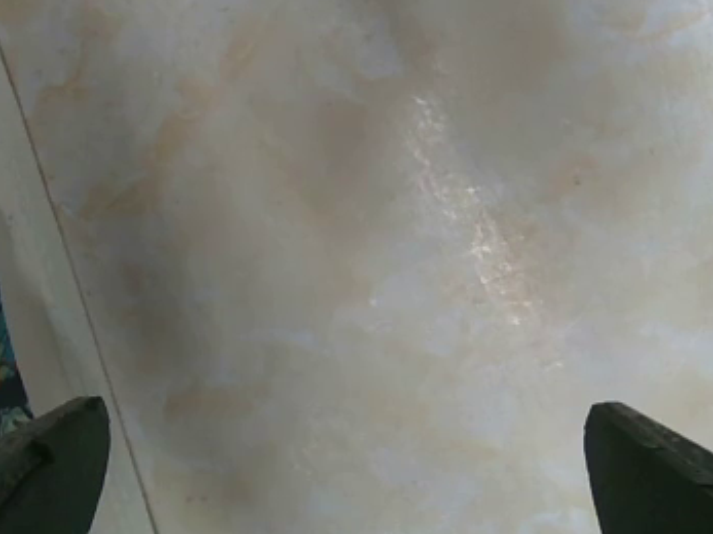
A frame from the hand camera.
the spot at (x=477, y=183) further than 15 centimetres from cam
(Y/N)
Y
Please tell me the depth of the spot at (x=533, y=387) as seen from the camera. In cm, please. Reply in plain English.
Roughly 23.1 centimetres from the viewpoint.
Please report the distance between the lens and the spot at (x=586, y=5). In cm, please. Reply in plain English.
The depth is 18.7 centimetres.
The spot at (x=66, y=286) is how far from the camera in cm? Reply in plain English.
The depth is 25.3 centimetres.
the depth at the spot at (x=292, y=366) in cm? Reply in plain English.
Roughly 24.7 centimetres.
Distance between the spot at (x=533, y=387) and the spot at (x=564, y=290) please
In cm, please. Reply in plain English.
Straight line: 3.2 centimetres.
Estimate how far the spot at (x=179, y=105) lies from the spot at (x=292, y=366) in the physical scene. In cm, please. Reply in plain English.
Approximately 8.4 centimetres.
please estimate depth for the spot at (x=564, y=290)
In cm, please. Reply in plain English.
Close to 21.6 centimetres.
